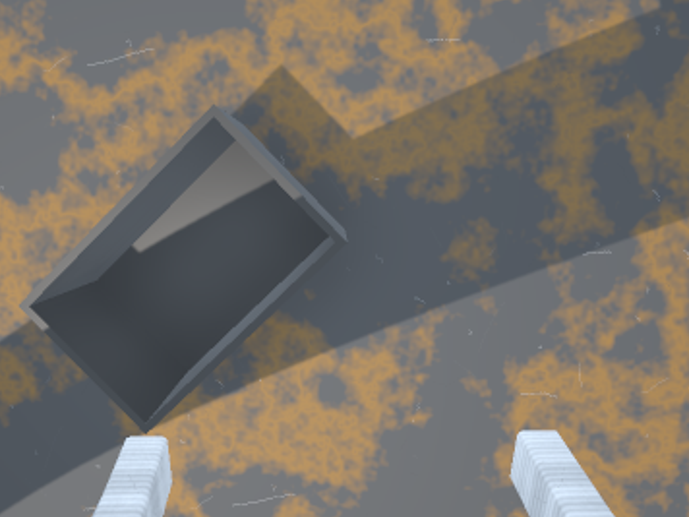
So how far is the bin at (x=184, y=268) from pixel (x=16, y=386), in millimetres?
117 millimetres

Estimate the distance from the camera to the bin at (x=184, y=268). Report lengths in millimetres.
270 millimetres

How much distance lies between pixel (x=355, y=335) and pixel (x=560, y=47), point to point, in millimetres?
174 millimetres

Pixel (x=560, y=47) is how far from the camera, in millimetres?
263 millimetres

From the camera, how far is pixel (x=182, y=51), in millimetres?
259 millimetres

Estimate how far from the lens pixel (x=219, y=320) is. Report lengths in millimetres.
274 millimetres

